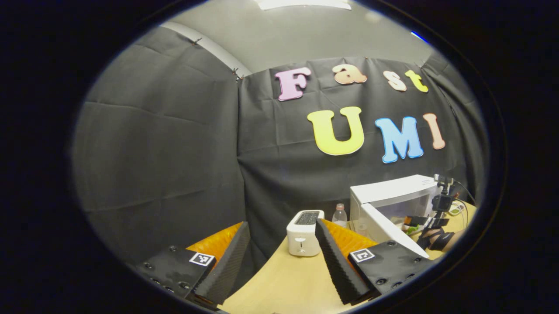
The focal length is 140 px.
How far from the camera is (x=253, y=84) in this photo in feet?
3.382

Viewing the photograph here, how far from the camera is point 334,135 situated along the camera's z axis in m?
0.780

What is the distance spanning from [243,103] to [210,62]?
1.683ft

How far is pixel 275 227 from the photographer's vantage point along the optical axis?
853 mm

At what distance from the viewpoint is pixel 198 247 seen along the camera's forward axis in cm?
7.6

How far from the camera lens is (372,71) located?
27.60 inches

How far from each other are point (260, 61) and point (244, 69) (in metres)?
0.353

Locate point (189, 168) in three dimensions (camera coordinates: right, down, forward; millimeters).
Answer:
(-425, 52, 567)

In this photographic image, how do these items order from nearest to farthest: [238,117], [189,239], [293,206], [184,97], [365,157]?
1. [189,239]
2. [184,97]
3. [365,157]
4. [293,206]
5. [238,117]

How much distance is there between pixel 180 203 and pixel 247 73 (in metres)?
2.512

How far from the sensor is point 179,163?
52.3 cm

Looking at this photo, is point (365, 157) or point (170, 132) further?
point (365, 157)

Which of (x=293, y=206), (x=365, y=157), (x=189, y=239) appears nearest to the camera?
(x=189, y=239)

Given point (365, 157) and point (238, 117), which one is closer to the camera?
point (365, 157)

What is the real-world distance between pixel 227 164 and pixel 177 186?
360 mm

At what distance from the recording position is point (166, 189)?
43.4cm

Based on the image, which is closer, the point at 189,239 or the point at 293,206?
the point at 189,239

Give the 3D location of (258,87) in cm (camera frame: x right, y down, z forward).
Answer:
(-16.8, -67.9, 100.8)

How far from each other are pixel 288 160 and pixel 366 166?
0.479 metres

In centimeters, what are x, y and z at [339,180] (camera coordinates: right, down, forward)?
(35.2, 14.1, 75.1)

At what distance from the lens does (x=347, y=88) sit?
0.779 meters

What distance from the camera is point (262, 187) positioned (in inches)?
34.12

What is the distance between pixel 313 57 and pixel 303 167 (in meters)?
2.376
